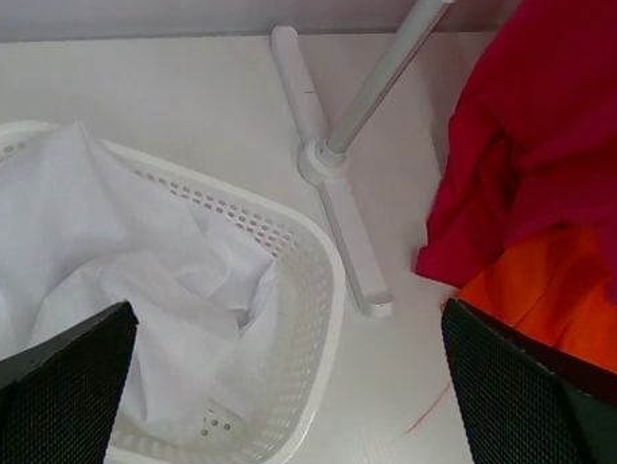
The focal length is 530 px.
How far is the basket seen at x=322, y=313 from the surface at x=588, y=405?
38.9 centimeters
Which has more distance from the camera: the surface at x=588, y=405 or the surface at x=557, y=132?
the surface at x=557, y=132
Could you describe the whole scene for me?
A white plastic basket holding white fabric sits on a pale surface, next to a white stand with a slanted pole. Red and orange fabrics are on the right side. Two dark gripper fingers reach in from the lower left and lower right.
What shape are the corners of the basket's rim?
Rounded
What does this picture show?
It shows a gripper's view of a light surface with fabric in and around a basket, plus a white pole on a base.
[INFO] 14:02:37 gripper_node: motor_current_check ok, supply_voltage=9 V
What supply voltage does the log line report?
The log line reports a supply voltage of 9 V.
